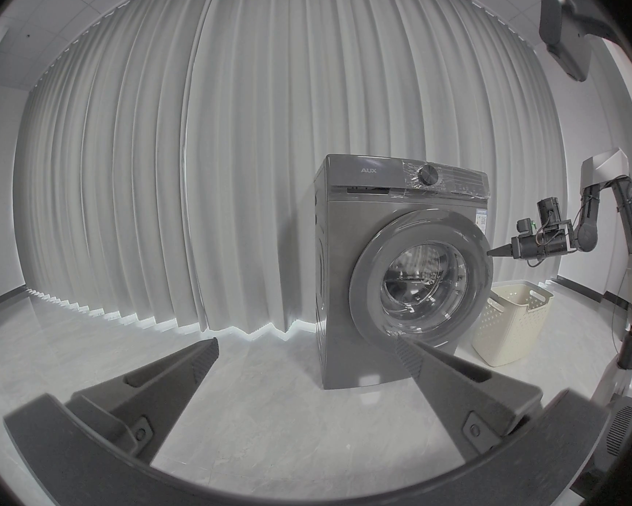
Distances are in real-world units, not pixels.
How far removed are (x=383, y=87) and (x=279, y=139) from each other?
0.64 metres

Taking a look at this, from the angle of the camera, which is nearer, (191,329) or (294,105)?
(294,105)

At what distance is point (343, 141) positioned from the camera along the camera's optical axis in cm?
85.7

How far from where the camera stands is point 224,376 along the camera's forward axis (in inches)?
27.70

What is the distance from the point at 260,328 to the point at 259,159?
91.7 cm

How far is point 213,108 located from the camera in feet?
2.34

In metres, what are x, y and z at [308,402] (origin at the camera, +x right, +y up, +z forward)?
(-0.021, -0.577, 0.618)

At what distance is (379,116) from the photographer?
843 mm

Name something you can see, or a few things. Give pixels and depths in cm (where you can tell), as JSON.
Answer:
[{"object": "basket", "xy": [511, 320]}, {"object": "machine", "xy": [390, 259], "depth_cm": 52.8}]

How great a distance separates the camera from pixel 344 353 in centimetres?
61.0

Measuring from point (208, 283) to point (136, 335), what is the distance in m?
0.66

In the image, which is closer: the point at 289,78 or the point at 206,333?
the point at 289,78

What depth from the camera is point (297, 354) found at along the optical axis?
88.2 centimetres

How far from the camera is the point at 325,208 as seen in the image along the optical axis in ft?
1.64

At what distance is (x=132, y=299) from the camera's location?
0.90 m

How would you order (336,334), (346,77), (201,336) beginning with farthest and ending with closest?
(201,336) > (346,77) > (336,334)

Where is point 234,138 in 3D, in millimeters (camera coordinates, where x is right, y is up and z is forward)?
(-369, 527, 732)

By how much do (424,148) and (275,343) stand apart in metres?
1.31
